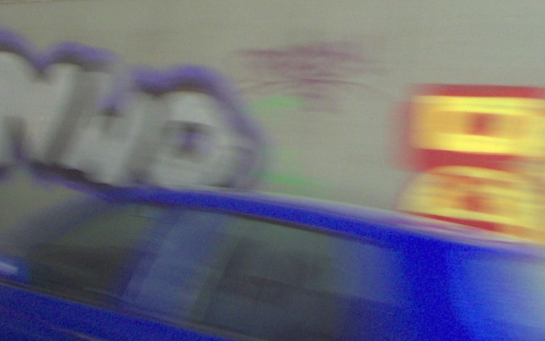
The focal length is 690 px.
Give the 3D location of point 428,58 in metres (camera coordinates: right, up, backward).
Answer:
(0.99, 0.68, -4.42)

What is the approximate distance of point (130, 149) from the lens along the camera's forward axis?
575 centimetres

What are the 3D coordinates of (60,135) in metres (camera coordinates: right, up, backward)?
(-1.89, 0.30, -6.20)

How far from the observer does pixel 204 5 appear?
5.45 m

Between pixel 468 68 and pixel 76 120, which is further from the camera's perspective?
pixel 76 120

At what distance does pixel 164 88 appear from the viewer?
18.4 ft

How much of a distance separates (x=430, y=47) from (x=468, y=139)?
612 mm

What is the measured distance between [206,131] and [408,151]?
1633 millimetres

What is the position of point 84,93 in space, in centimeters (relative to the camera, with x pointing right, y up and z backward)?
(-164, 65, -608)

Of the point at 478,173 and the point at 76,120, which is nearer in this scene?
the point at 478,173

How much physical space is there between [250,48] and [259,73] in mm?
208

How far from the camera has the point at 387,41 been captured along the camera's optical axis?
457 centimetres

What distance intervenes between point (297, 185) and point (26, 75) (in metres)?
3.15

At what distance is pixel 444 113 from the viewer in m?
4.35

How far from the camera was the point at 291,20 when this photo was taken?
196 inches

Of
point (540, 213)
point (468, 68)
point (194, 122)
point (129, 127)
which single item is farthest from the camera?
point (129, 127)

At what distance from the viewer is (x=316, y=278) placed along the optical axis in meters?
3.43

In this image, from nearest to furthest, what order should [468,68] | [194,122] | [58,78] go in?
[468,68] → [194,122] → [58,78]

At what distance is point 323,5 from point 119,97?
1986 millimetres

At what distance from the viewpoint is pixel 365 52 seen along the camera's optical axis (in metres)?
4.67

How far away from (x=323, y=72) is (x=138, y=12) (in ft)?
6.16

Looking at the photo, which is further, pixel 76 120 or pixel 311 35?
pixel 76 120

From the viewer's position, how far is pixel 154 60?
5.67 meters
